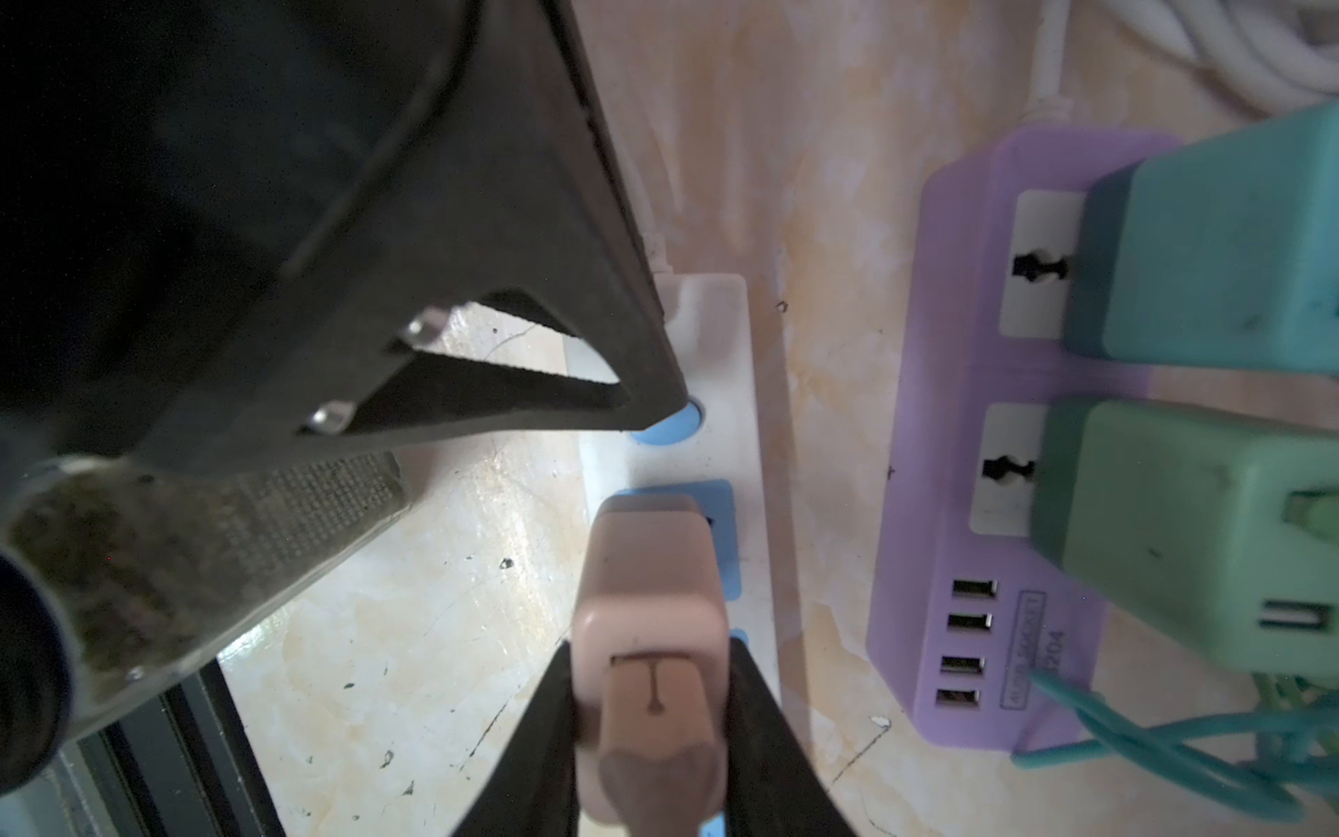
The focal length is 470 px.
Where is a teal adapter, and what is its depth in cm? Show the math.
Location: (1206, 259)
Edge pixels: (1201, 141), (1201, 365)
Size in pixels = 365 - 141 = 224 px
Real size ≈ 4.0 cm
Distance from the camera = focal length × real size / size in pixels = 470 × 4.0 / 224 = 8.4 cm
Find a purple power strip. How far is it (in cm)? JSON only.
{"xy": [969, 367], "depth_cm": 12.1}
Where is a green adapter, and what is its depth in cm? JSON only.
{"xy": [1188, 501], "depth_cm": 8.6}
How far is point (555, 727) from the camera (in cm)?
6.8
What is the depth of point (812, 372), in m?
0.15
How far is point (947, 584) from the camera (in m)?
0.13
